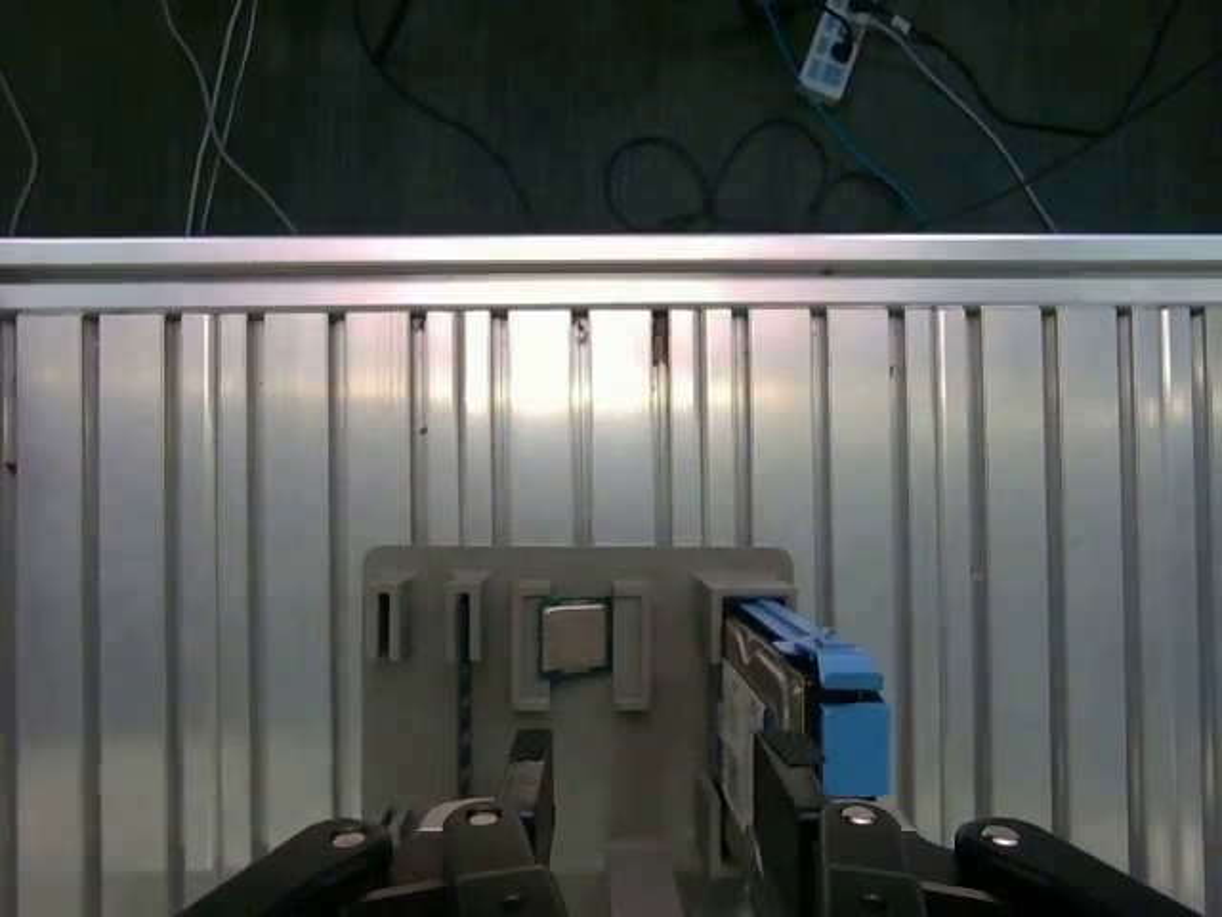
Query: Do you know how wide the small silver chip is?
Result: 1.2 in.
Query: distance camera the small silver chip
Result: 14.0 in.
